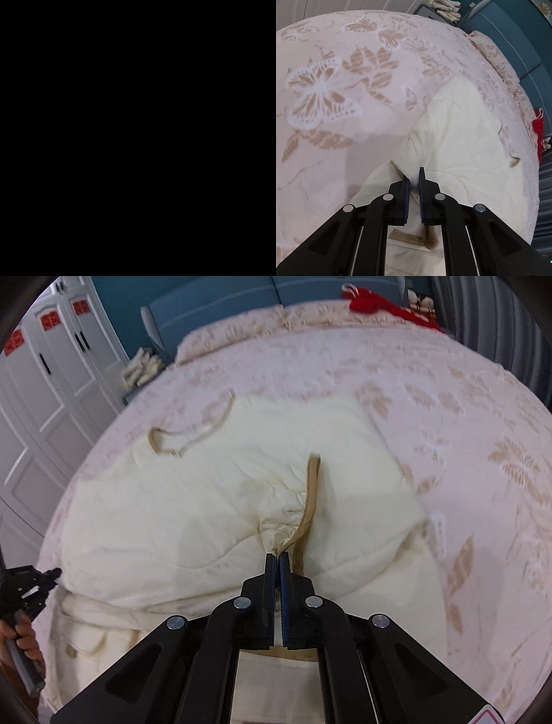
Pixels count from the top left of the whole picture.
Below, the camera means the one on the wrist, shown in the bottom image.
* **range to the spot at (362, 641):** 6.2 cm
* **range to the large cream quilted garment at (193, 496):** 21.5 cm
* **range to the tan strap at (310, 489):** 15.3 cm
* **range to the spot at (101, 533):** 22.8 cm
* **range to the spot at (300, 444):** 20.2 cm
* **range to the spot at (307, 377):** 37.5 cm
